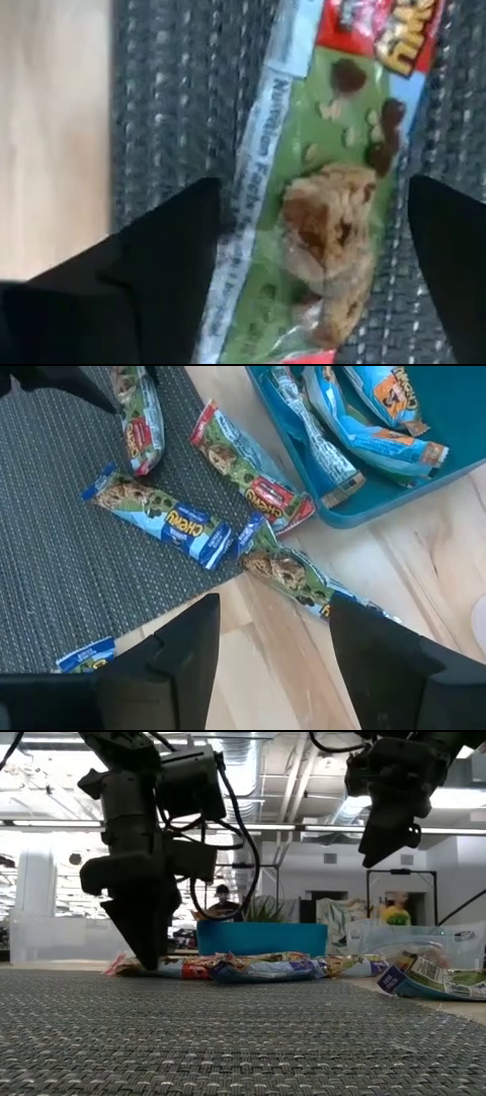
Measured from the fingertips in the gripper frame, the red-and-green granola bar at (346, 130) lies 0.5 cm to the right, 2.0 cm up and 0.5 cm back.
